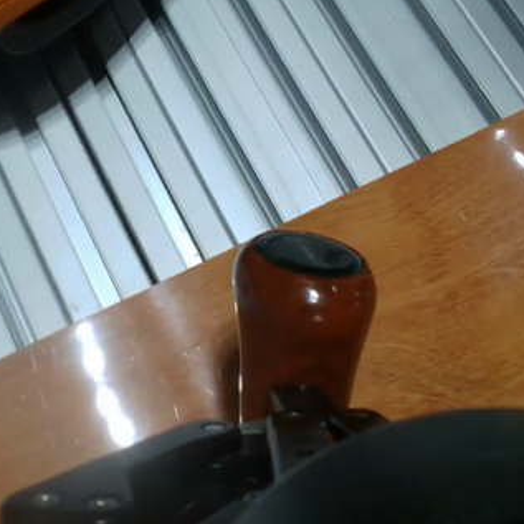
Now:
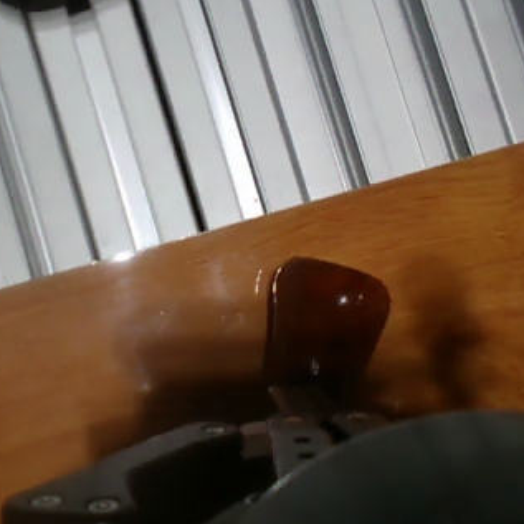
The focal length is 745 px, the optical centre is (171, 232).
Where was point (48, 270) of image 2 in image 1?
[30, 341]
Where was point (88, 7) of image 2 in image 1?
[36, 127]
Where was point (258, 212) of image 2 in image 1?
[198, 261]
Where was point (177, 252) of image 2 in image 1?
[137, 304]
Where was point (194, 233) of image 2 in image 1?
[149, 287]
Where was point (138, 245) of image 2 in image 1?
[103, 305]
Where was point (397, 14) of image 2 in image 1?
[278, 92]
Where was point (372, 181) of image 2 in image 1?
[285, 220]
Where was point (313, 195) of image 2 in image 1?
[240, 239]
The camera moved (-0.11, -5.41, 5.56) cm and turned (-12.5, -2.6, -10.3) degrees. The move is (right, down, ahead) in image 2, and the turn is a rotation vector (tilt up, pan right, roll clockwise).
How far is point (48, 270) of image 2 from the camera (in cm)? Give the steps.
Match in image 1: (30, 341)
Lens distortion: small
Without the rotation = (30, 341) rotated by (12.5, 2.6, 10.3) degrees = (63, 155)
Shift in y = 155 − 270 = -115 px
Pixels from centre = 155 − 232 = -77 px
Depth = (focal length × move down − pixels from centre × move ahead) / shift = (745 × (-5.41) − (-77) × 5.56) / (-115) = (-4030.45 − (-428.12)) / (-115) = -3602.33 / (-115) = 31.3 cm
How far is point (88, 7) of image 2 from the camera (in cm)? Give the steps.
Match in image 1: (36, 127)
Lens distortion: small
Without the rotation = (36, 127) rotated by (12.5, 2.6, 10.3) degrees = (101, -66)
Shift in y = -66 − 7 = -73 px
Pixels from centre = -66 − 232 = -298 px
Depth = (focal length × move down − pixels from centre × move ahead) / shift = (745 × (-5.41) − (-298) × 5.56) / (-73) = (-4030.45 − (-1656.88)) / (-73) = -2373.57 / (-73) = 32.5 cm
